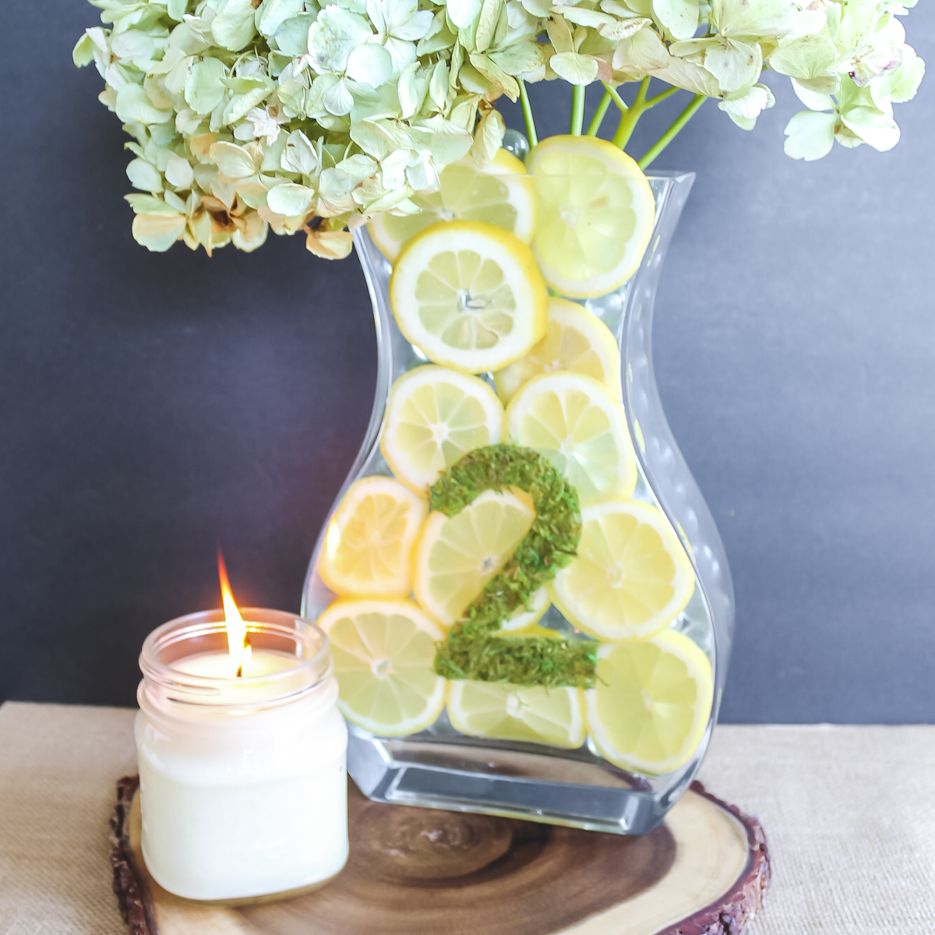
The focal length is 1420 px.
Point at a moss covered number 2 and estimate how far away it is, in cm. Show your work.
Pixel: (515, 576)
Edges: (508, 444), (519, 683)
Span in the image = sqrt((519 - 508)^2 + (683 - 444)^2) = 239 px
Actual span: about 9.0 cm
Distance from the camera = focal length * actual span / span in the image = 1420 * 9.0 / 239 = 53.5 cm
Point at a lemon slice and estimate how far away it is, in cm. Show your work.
Pixel: (467, 202)
Edges: (369, 231), (532, 182)
Span in the image = sqrt((532 - 369)^2 + (231 - 182)^2) = 170 px
Actual span: about 6.1 cm
Distance from the camera = focal length * actual span / span in the image = 1420 * 6.1 / 170 = 51.0 cm
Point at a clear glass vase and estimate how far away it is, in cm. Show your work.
Pixel: (700, 621)
Edges: (522, 817), (653, 177)
Span in the image = sqrt((653 - 522)^2 + (817 - 177)^2) = 653 px
Actual span: about 25.3 cm
Distance from the camera = focal length * actual span / span in the image = 1420 * 25.3 / 653 = 55.0 cm
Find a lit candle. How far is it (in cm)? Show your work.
Pixel: (239, 756)
Edges: (223, 566), (248, 899)
Span in the image = sqrt((248 - 223)^2 + (899 - 566)^2) = 334 px
Actual span: about 11.8 cm
Distance from the camera = focal length * actual span / span in the image = 1420 * 11.8 / 334 = 50.2 cm
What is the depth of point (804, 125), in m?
0.479
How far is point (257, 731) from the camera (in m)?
0.494
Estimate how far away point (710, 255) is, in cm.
63.4
